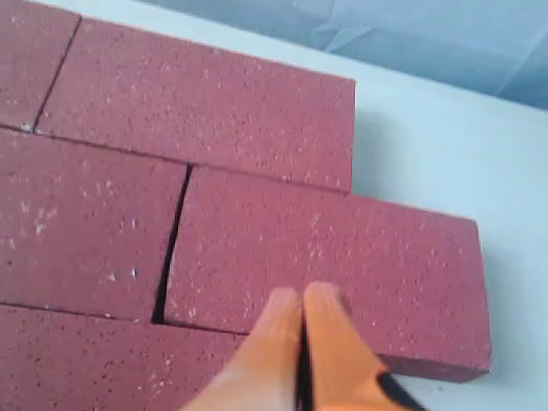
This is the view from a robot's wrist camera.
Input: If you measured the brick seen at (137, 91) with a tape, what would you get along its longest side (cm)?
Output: 23.4cm
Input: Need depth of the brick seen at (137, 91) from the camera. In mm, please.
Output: 409mm
